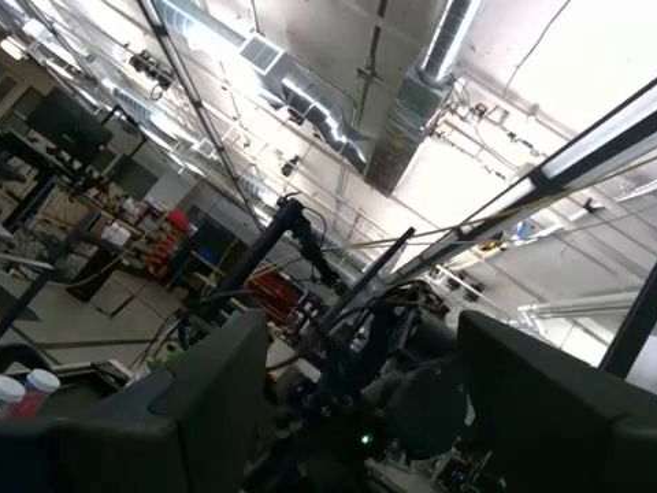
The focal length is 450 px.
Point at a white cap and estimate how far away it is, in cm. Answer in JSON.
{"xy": [6, 388], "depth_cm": 34.7}
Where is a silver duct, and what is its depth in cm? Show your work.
Location: (424, 88)
Opposite edges: (402, 82), (442, 102)
Span in pixels = sqrt((442 - 402)^2 + (102 - 82)^2) = 45 px
Actual span ≈ 24.4 cm
Depth = focal length * actual span / span in pixels = 450 * 24.4 / 45 = 244.0 cm
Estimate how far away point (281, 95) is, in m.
3.219
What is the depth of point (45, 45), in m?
4.265
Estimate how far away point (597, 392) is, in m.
0.065
